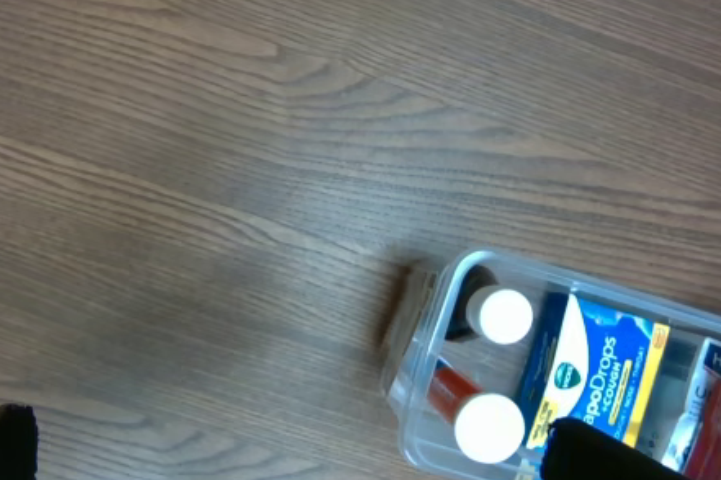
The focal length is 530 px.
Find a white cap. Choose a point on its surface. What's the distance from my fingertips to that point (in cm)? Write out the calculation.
Where the fingertips would meet: pixel (283, 435), depth ≈ 9.5 cm
White cap: pixel (488, 425), depth ≈ 25.7 cm
Ahead = object depth − fingertip depth = 25.7 − 9.5 = 16.2 cm
Right of the fingertips ≈ 9.8 cm
Down from the fingertips ≈ 5.2 cm
Distance = √(ahead² + right² + down²) = √(16.2² + 9.8² + 5.2²) = 19.6 cm
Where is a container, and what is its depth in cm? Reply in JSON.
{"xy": [491, 363], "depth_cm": 40.1}
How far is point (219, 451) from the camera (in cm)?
38.6
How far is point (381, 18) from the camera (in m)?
0.386
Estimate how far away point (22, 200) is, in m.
0.369
